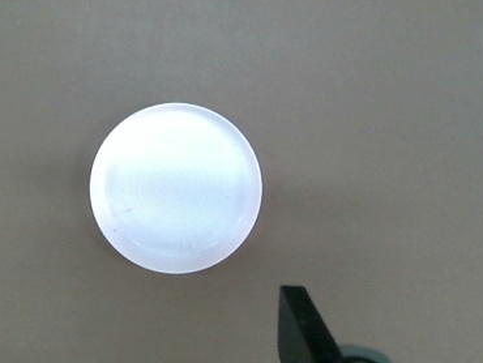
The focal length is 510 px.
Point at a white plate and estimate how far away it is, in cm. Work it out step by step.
Pixel: (175, 176)
Opposite edges: (115, 128), (235, 248)
Apparent size = sqrt((235 - 115)^2 + (248 - 128)^2) = 170 px
Real size ≈ 18.3 cm
Distance from the camera = focal length * real size / apparent size = 510 * 18.3 / 170 = 54.9 cm
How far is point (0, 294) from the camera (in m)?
0.57
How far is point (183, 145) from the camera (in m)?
0.55
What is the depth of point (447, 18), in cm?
54.5
